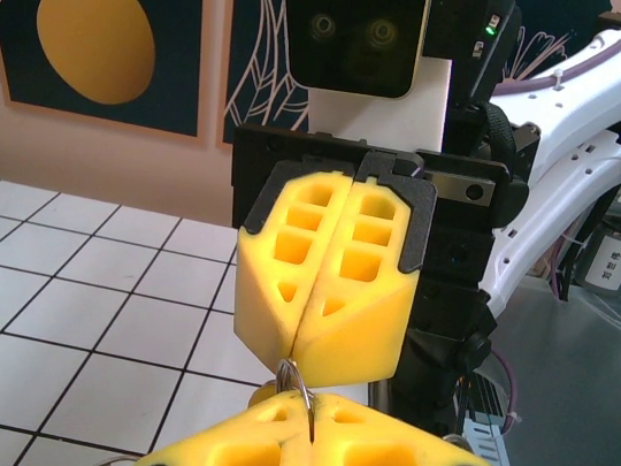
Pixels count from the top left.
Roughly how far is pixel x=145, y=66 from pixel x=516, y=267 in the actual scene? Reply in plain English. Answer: Around 58.1 cm, point to point.
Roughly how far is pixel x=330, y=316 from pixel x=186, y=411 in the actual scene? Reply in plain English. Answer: Around 37.9 cm, point to point.
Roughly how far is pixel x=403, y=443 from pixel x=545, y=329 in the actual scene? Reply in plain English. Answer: Around 65.6 cm, point to point.
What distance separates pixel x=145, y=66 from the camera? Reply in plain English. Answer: Roughly 68.1 cm from the viewpoint.
